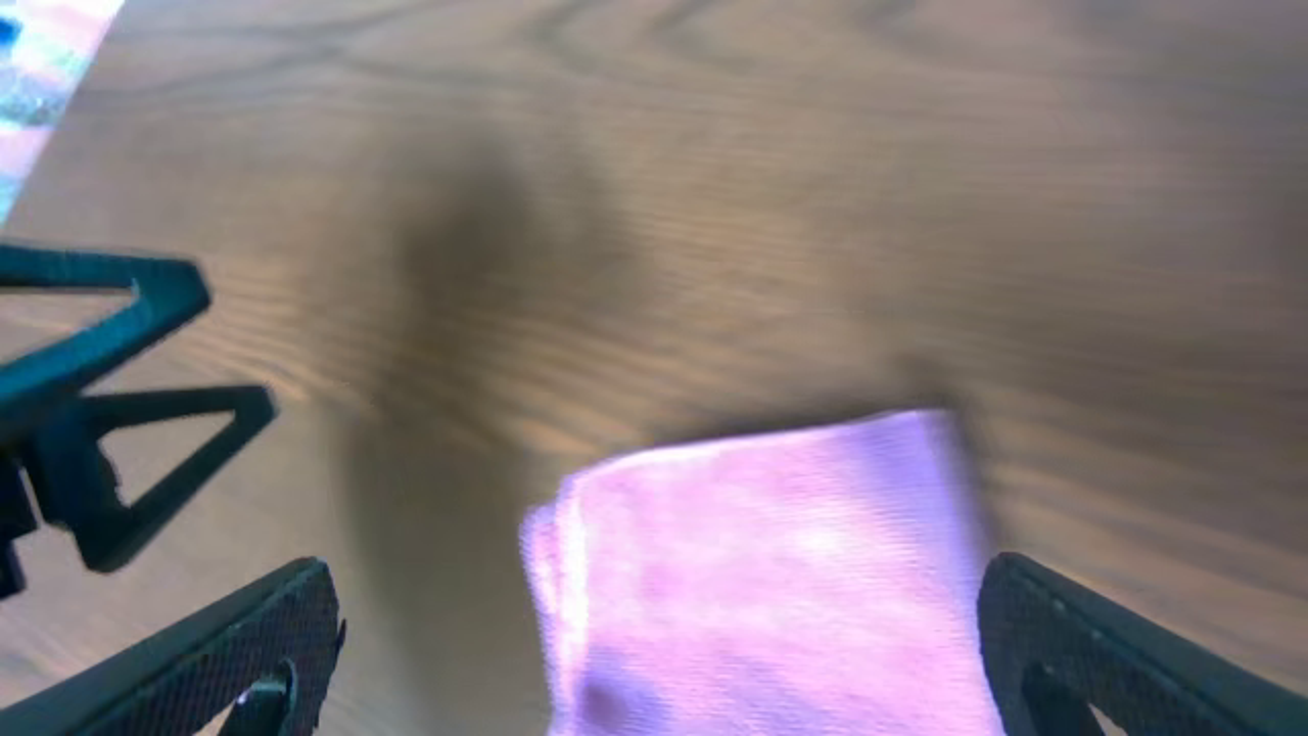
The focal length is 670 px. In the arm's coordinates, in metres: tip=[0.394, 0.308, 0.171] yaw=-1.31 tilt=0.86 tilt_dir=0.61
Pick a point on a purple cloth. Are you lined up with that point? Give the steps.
Purple cloth: at (757, 565)
Where the gripper would land if lowered vertically: (805, 616)
Error right in the image ≈ -0.014 m
Error up in the image ≈ 0.016 m
Image right, in the arm's axes = (cos(yaw), sin(yaw)) = (cos(-1.31), sin(-1.31)) = (0.258, -0.966)
Image up, in the arm's axes = (-sin(yaw), cos(yaw)) = (0.966, 0.258)
Move = error right · image right + error up · image up = -0.014 · (0.258, -0.966) + 0.016 · (0.966, 0.258) = (0.012, 0.018) m
Target = tip + move = (0.394, 0.308) + (0.012, 0.018) = (0.406, 0.326) m
Length of the move = √(0.012² + 0.018²) = 0.022 m
Lined up (within 0.02 m)? 0.022 ≥ 0.02, so no
